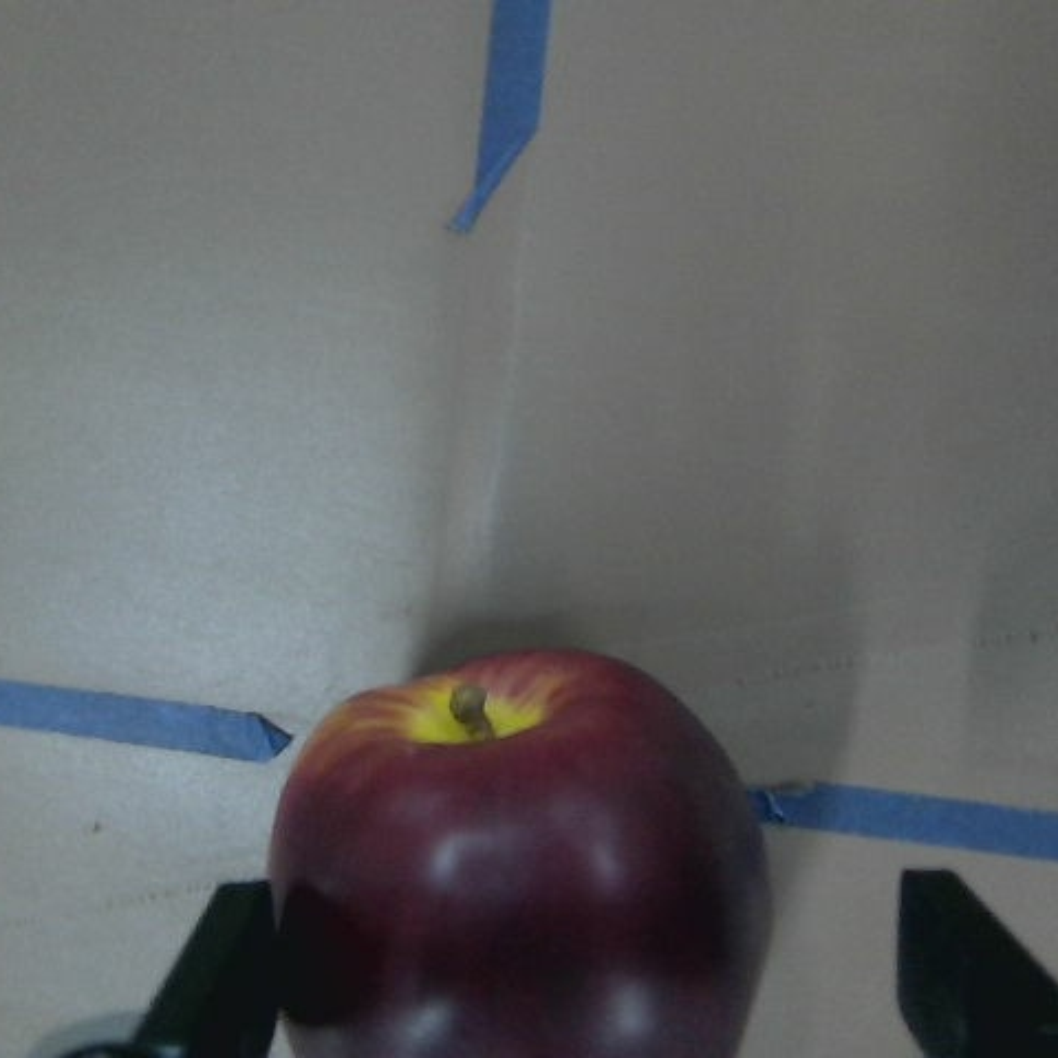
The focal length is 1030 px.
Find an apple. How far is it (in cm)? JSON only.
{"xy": [516, 849], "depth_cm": 13.5}
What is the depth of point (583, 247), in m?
0.179
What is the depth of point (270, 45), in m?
0.177
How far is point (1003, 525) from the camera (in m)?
0.181
